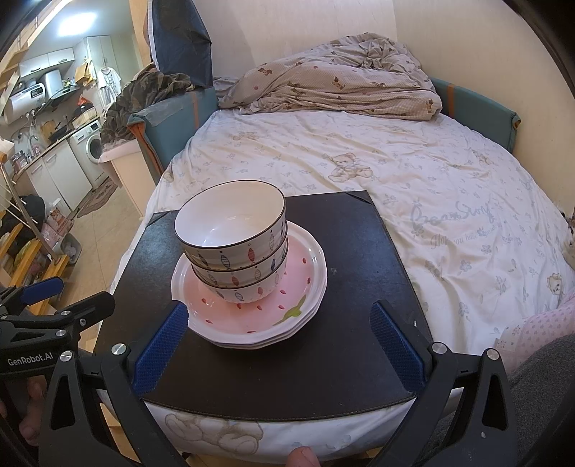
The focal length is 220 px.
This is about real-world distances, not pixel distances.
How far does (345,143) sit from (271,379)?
612 mm

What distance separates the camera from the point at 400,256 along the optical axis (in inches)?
11.99

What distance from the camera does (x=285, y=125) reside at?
31.25 inches

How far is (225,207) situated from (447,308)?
315mm

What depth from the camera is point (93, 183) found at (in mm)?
1959

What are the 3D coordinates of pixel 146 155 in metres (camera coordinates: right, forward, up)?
(-0.421, 0.579, 0.267)

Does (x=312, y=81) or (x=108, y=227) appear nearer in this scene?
(x=312, y=81)

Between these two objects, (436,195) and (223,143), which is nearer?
(436,195)

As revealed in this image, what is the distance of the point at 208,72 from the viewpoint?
0.865 metres

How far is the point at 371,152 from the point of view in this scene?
1.755ft

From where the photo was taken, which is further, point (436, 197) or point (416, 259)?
point (436, 197)

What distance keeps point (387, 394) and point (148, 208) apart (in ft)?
1.945

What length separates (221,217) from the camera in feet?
0.809

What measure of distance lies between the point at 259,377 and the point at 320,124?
0.814m

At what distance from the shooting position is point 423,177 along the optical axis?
1.393 feet

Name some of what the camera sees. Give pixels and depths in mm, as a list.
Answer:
- stacked plates (288, 316): 227 mm
- black tabletop (359, 252): 323 mm

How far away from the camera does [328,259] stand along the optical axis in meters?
0.321

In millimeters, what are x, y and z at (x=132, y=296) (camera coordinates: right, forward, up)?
(-246, 305, -96)
